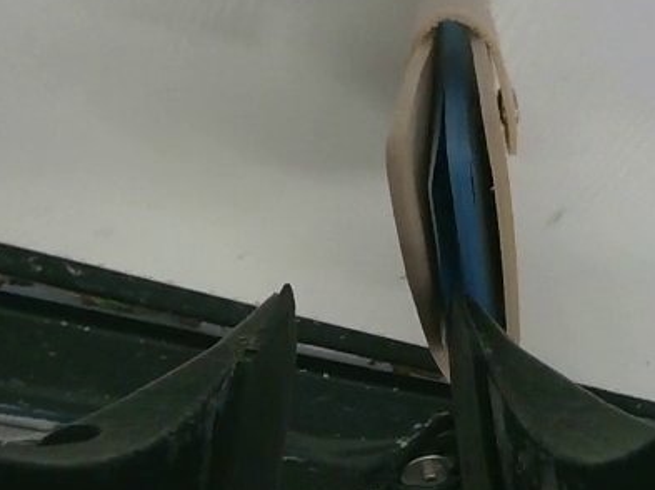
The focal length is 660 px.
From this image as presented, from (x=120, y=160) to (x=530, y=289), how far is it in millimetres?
176

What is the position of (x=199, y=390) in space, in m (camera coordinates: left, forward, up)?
(0.017, 0.093, -0.020)

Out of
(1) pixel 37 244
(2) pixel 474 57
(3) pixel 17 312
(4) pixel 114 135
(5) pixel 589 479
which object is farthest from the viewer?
(3) pixel 17 312

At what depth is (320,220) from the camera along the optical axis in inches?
9.88

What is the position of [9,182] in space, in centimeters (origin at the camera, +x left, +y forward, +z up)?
(10.6, 23.1, 2.1)

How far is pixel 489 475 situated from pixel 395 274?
7.62 inches

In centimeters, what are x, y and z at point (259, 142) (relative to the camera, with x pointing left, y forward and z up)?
(2.3, 22.7, 3.5)

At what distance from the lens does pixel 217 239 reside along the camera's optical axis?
25.3 cm

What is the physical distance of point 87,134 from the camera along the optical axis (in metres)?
0.22

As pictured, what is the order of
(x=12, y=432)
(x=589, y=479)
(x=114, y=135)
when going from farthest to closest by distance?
(x=12, y=432) > (x=114, y=135) > (x=589, y=479)

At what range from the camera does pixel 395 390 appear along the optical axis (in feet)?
1.07

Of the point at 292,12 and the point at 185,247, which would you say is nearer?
the point at 292,12

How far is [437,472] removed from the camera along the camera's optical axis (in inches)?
14.43

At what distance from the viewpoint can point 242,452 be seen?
0.307 feet

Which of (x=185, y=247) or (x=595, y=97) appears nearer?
(x=595, y=97)

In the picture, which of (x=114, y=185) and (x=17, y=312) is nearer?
(x=114, y=185)

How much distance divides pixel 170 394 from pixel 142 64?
0.14 metres

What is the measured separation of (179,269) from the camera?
0.26 meters

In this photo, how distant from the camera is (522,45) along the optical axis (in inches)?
8.24

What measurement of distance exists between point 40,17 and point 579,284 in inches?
9.09

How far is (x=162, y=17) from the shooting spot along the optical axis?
197 mm

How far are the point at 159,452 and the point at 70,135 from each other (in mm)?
176

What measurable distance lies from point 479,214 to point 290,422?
0.22 metres
